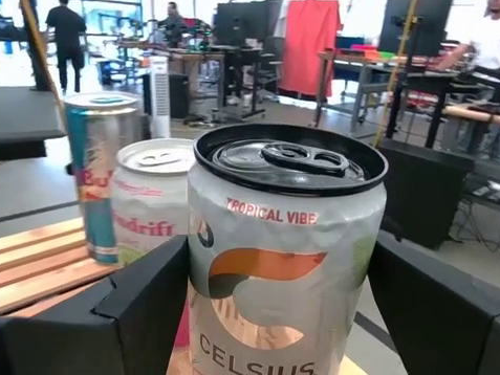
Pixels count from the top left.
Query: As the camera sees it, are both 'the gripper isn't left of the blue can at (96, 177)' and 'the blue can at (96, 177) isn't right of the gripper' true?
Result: yes
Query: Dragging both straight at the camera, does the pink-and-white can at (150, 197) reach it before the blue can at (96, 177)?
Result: yes
